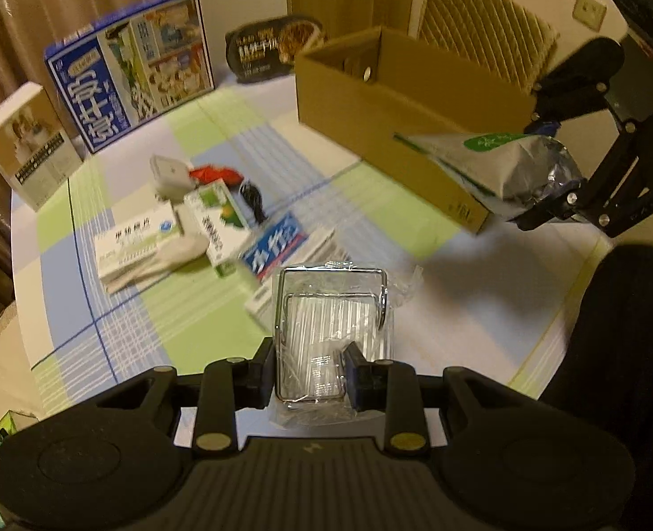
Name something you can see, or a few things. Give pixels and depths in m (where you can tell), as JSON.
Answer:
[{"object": "table", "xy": [193, 335], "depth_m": 0.316}, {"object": "wrapped wire rack", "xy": [333, 326]}, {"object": "cardboard box", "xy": [389, 117], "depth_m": 0.357}, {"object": "medicine boxes", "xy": [211, 237], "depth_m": 0.344}, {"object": "cartons", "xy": [131, 81], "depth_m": 0.412}]

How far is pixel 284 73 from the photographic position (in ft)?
1.84

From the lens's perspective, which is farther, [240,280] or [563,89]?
[240,280]

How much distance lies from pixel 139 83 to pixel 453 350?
60.2 cm

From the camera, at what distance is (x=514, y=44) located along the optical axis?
60.0 cm

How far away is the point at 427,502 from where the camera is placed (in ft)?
0.14

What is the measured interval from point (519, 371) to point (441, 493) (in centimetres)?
32.5

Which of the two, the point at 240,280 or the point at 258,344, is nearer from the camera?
the point at 258,344

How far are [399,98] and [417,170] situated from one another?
9.5 centimetres

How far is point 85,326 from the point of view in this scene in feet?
1.01

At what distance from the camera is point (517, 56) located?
2.011 ft

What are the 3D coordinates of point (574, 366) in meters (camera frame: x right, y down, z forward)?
(0.274, 0.110, 0.273)

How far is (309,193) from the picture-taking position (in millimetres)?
416

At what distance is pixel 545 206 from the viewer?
18.1 centimetres

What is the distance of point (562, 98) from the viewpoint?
0.18m

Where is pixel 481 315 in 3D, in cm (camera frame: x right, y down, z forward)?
(17.1, 5.5, 33.1)

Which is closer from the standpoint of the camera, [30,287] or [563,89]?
[563,89]

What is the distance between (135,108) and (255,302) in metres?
0.44
